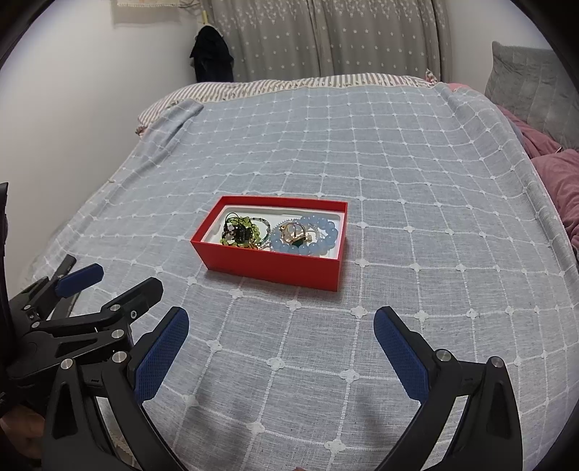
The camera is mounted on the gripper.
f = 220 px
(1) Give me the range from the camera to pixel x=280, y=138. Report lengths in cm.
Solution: 62.3 cm
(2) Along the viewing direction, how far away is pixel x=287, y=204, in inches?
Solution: 11.5 in
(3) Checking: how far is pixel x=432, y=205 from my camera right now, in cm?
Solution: 31.8 cm
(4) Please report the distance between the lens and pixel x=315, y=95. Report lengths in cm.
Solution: 69.3 cm
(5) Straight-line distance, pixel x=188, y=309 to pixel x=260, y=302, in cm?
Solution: 9.4 cm
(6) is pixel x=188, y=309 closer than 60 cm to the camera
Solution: Yes
